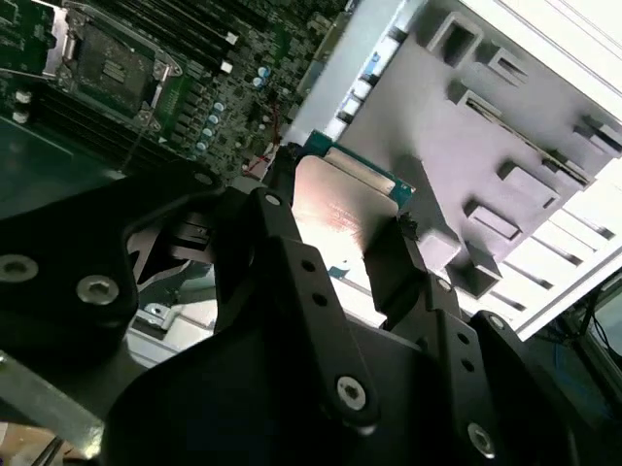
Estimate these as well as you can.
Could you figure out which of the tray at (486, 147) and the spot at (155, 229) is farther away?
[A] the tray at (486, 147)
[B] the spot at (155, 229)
A
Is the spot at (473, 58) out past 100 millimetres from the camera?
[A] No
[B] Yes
B
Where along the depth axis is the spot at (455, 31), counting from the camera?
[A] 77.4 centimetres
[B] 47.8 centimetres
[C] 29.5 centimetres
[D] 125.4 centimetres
C
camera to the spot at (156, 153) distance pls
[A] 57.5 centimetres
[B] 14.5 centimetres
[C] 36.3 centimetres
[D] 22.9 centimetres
C
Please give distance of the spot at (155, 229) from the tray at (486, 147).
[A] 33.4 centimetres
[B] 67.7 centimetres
A
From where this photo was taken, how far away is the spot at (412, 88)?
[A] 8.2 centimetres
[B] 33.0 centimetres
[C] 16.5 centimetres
B
